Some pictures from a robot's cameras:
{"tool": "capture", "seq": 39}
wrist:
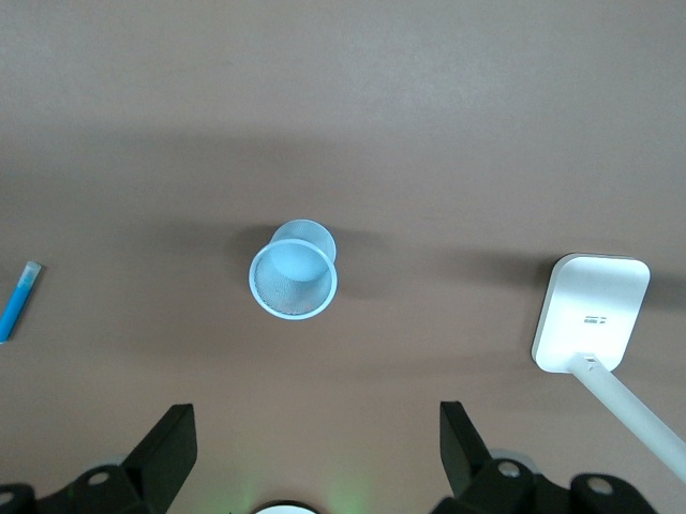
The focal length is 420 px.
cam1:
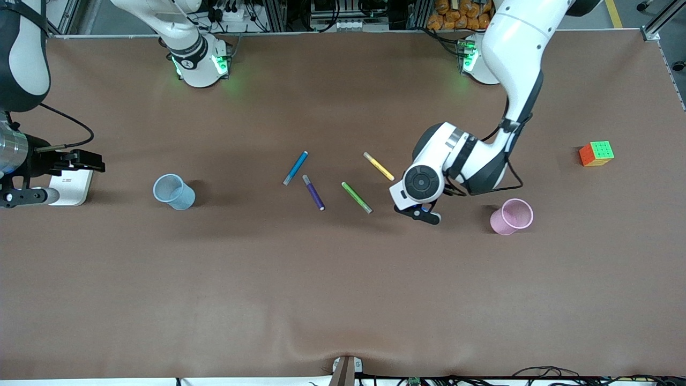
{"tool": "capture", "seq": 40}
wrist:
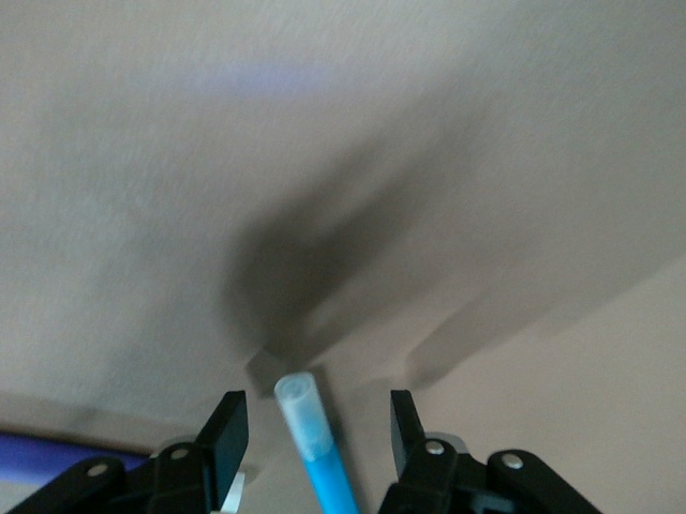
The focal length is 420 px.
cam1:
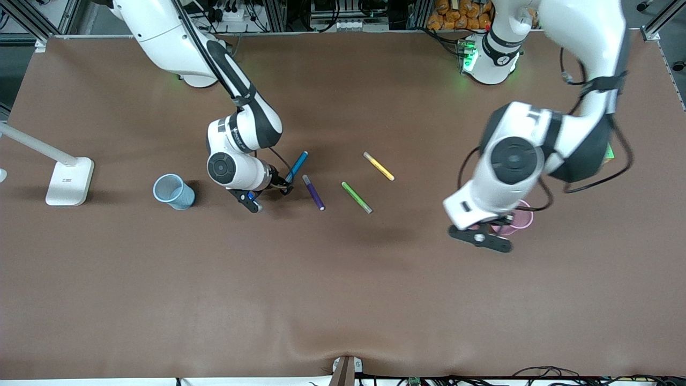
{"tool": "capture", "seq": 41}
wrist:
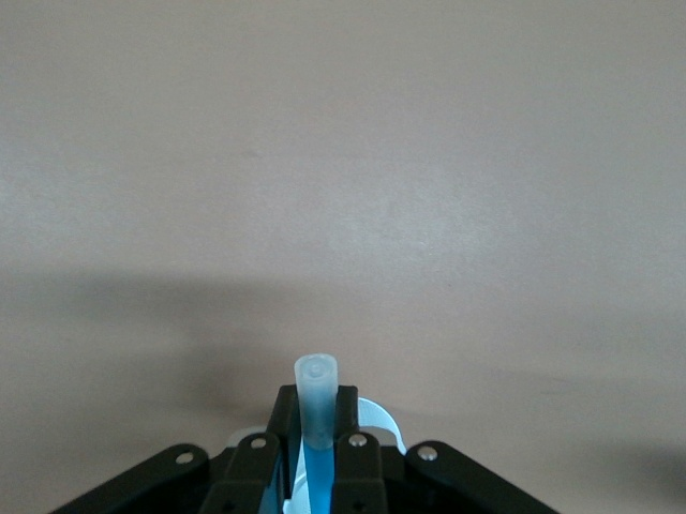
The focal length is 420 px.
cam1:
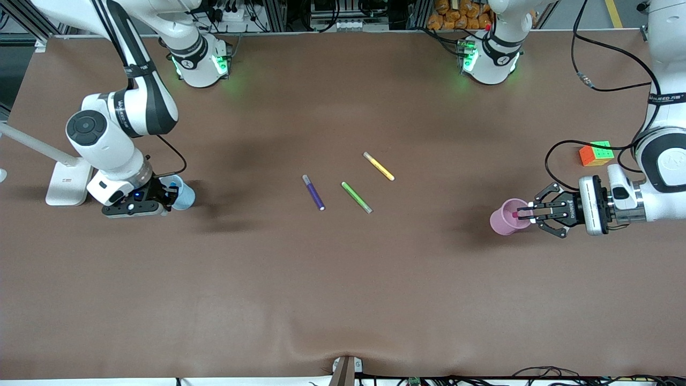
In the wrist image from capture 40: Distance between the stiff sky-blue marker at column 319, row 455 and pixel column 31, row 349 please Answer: I'd say 11.6 centimetres.
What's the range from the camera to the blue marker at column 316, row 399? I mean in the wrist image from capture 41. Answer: 14.5 centimetres.
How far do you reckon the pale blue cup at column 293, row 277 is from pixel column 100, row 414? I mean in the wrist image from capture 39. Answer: About 36.9 centimetres apart.
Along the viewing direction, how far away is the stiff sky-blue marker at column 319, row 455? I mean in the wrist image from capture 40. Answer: Roughly 16.2 centimetres from the viewpoint.
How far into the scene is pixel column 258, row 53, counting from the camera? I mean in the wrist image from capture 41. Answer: It's roughly 29.2 centimetres from the lens.
